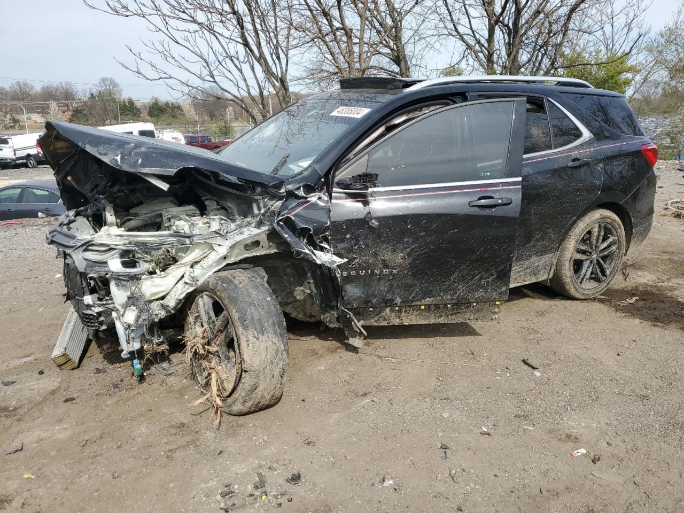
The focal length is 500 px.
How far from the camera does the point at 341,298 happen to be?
128 inches

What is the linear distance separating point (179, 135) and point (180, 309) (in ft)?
72.8

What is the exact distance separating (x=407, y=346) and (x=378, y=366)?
41 cm

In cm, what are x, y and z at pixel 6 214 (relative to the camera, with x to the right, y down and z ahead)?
(-732, -91, 1082)

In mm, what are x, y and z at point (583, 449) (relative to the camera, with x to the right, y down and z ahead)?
(1325, 1058, 2727)

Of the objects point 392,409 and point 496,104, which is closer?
point 392,409

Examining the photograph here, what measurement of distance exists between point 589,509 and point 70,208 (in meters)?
4.06

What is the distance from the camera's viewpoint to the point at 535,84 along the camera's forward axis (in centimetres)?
427

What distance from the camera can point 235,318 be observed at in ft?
9.25

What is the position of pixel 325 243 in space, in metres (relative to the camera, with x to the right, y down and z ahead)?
(-0.10, -0.08, 3.11)

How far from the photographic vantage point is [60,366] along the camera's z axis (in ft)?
11.7

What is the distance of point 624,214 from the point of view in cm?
463

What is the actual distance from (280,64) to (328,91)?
313 centimetres

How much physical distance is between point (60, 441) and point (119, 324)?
708mm

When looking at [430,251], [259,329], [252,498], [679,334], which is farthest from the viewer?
[679,334]

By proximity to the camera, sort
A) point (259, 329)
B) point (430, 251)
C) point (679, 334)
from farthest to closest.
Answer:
point (679, 334) → point (430, 251) → point (259, 329)

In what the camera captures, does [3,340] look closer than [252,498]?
No

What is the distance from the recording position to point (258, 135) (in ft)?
14.6

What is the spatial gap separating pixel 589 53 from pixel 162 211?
13.6 meters

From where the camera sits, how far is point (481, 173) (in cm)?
350

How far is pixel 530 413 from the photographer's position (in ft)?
10.00

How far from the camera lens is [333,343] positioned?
153 inches

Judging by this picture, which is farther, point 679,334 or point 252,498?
point 679,334
